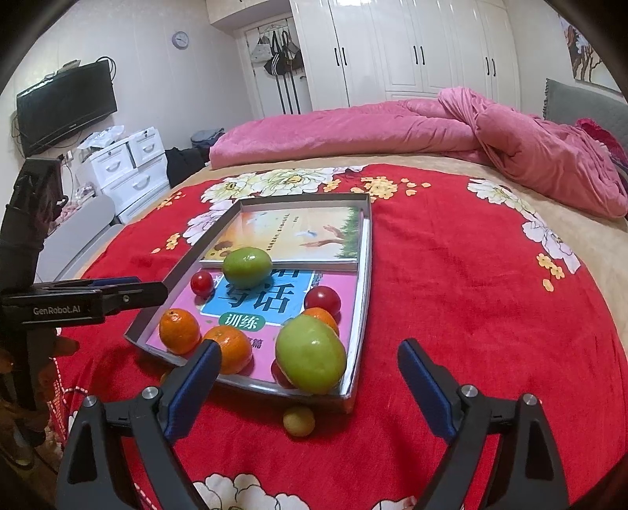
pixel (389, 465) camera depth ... 11.0 centimeters
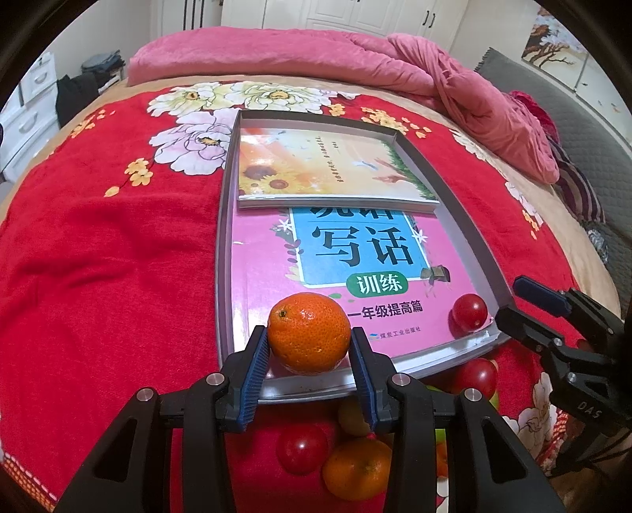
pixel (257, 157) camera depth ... 22.0 centimeters
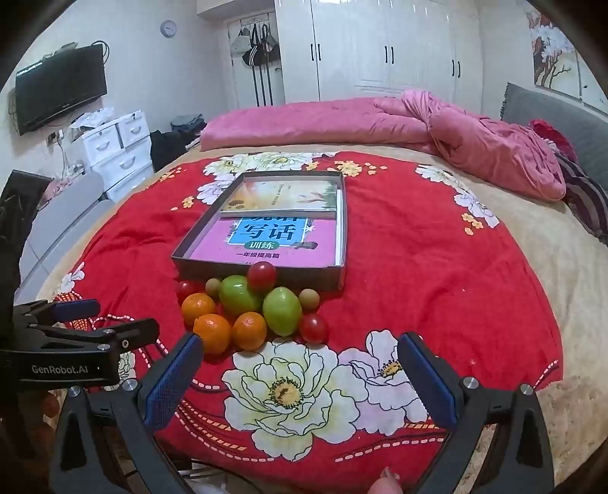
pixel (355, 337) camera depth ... 21.5 centimeters
